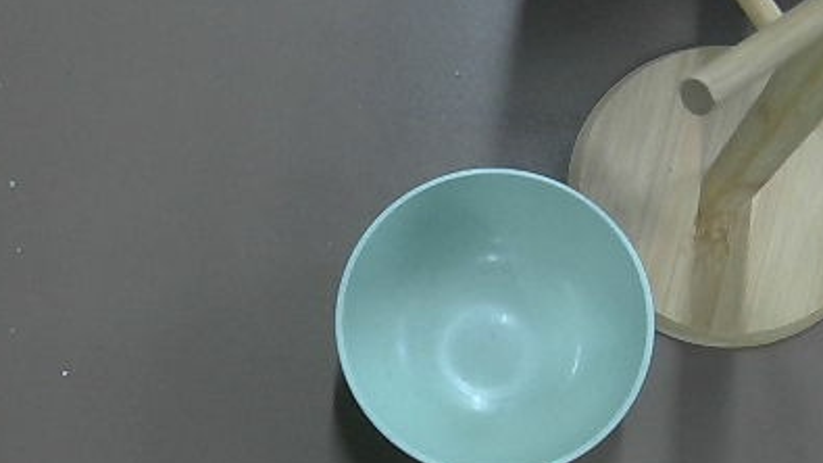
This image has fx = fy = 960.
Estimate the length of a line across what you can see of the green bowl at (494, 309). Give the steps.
Real span ≈ 13.4 cm
Opposite edges: (336, 324), (653, 324)
Span in the image = 653 − 336 = 317 px
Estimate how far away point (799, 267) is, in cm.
45.7
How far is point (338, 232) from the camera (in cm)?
47.8
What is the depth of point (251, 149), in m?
0.488
